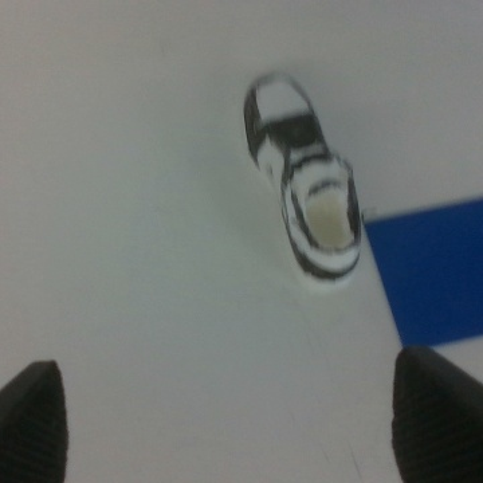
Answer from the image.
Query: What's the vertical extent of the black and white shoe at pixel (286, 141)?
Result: It stands 74 mm high.
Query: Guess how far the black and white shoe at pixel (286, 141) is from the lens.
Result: 399 mm or so.
